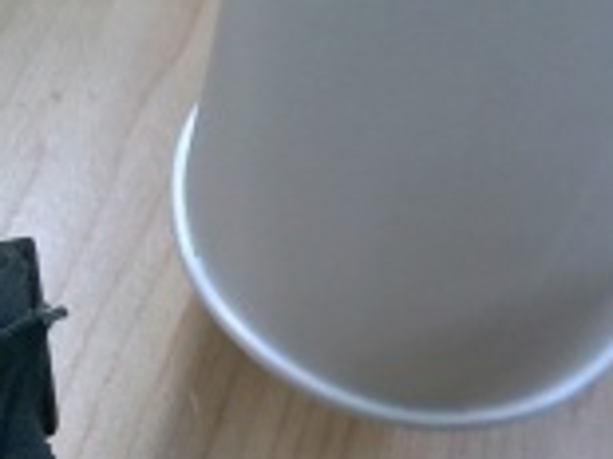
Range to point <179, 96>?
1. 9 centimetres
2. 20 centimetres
2
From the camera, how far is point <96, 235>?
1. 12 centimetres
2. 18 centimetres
2
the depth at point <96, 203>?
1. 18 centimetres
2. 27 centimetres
1
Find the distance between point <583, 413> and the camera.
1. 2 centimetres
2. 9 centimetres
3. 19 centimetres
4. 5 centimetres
3
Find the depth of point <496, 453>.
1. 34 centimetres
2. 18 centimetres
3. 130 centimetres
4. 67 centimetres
2
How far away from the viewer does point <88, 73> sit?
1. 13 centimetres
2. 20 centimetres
2
